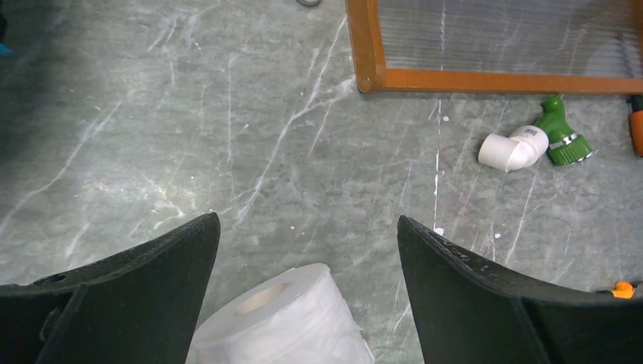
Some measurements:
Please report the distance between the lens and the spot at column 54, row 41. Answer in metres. 0.252 m
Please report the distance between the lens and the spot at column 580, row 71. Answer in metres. 0.442 m
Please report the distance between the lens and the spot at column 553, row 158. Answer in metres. 0.395 m
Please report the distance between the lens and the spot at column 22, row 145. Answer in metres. 0.238 m
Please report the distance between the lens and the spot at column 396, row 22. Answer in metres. 0.356 m
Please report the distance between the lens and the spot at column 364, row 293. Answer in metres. 0.307 m
